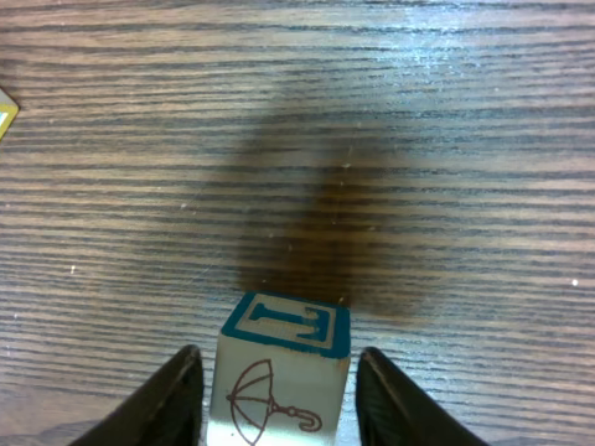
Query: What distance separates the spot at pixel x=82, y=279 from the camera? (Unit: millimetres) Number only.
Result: 123
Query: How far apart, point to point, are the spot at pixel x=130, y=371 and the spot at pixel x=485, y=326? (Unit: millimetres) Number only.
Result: 108
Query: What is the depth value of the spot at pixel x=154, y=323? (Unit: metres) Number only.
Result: 0.123
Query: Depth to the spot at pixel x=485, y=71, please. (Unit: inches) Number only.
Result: 3.9
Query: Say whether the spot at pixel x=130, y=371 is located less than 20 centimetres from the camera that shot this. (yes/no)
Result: yes
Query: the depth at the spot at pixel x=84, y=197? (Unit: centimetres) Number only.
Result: 11.8
